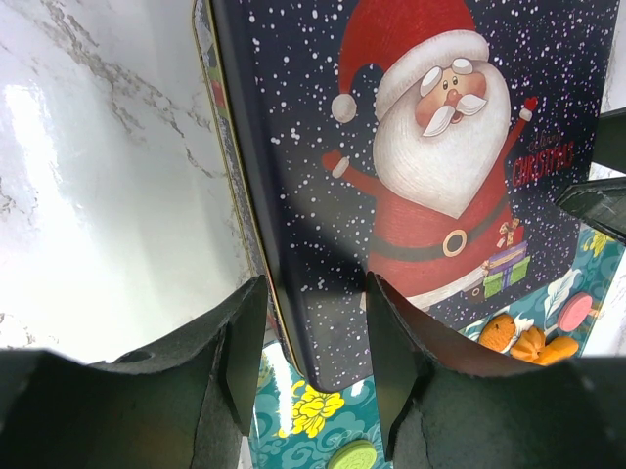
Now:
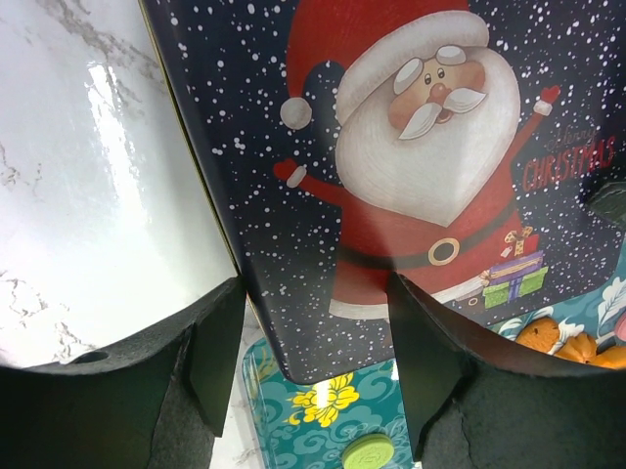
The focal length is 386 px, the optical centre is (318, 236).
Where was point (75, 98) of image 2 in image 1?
[78, 125]
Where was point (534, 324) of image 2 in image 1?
[495, 321]
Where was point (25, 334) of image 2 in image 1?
hidden
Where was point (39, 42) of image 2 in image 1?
[45, 72]
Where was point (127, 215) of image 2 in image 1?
[125, 239]
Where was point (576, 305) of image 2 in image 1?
[528, 301]
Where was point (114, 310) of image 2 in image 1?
[108, 336]
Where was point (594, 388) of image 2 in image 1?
on the gripper
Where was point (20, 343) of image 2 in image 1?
hidden
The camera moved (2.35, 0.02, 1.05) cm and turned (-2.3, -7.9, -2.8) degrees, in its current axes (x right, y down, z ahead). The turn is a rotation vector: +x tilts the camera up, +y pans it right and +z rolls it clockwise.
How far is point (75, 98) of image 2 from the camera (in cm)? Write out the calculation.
Match in image 1: (78, 125)
Lens distortion: small
With the camera's turn undone = (78, 125) rotated by (2.3, 7.9, 2.8) degrees = (150, 107)
Shift in x = 150 − 75 = 75 px
Pixels from centre = 150 − 318 = -168 px
Depth = (focal length × move right − pixels from centre × move ahead) ÷ shift = (386 × 2.35 − (-168) × 1.05) ÷ 75 = (907.1 − (-176.4)) ÷ 75 = 1083.5 ÷ 75 = 14.4 cm
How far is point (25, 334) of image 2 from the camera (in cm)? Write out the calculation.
Match in image 1: hidden, so can't triangulate
Estimated depth ≈ 18.3 cm
